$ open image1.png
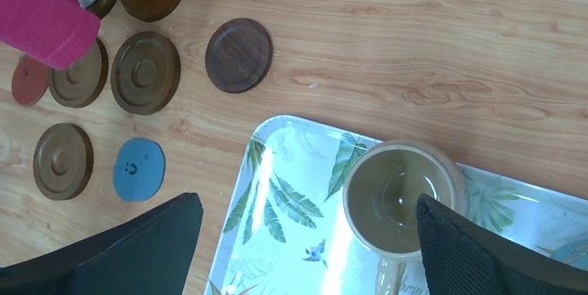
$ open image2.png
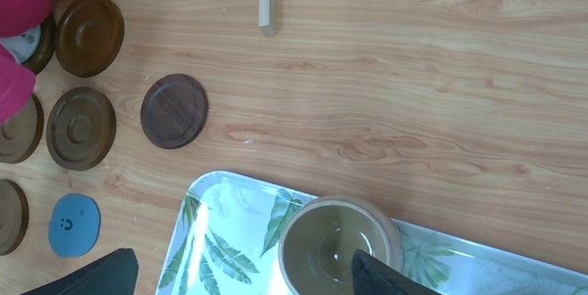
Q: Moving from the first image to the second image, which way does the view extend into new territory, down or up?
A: up
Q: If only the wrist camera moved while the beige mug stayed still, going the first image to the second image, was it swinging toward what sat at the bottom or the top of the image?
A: the top
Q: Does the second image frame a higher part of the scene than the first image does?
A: yes
